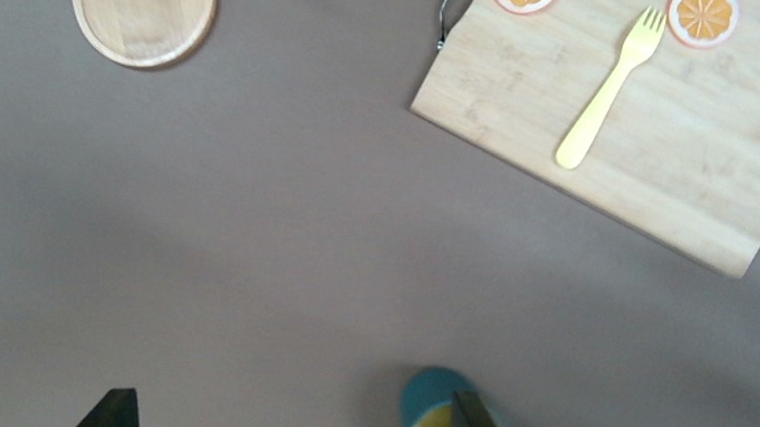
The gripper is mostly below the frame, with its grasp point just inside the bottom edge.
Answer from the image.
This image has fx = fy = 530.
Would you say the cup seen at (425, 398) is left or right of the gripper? Right
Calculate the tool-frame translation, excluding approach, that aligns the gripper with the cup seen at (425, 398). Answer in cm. Right by 9.2cm, down by 11.2cm
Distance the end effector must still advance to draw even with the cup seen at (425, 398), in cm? 27.1cm
